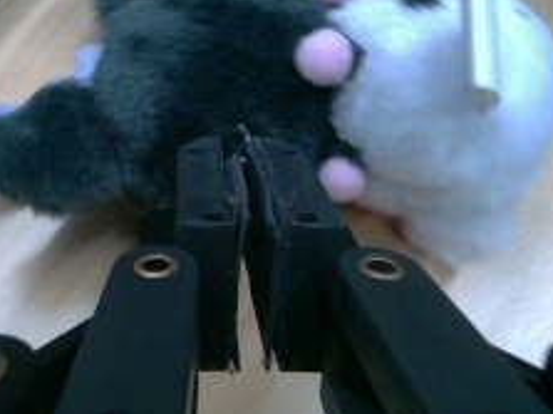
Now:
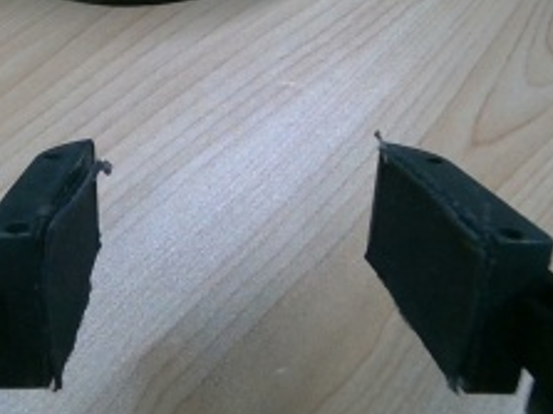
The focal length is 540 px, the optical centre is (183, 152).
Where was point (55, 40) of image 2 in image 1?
out of view
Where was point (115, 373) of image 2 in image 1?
out of view
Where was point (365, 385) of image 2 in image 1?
out of view
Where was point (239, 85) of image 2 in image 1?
out of view
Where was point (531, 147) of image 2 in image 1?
out of view
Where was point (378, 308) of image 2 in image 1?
out of view
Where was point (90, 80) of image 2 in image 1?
out of view
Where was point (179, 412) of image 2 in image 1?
out of view
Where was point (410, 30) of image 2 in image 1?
out of view
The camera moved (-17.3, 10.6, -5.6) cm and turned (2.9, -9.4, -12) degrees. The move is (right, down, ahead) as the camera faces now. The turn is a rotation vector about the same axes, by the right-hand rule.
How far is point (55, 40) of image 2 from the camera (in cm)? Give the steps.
In image 1: out of view, so can't triangulate
Depth by eye ≈ 18.8 cm
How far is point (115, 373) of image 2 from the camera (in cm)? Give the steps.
In image 1: out of view, so can't triangulate
Depth by eye ≈ 12.4 cm
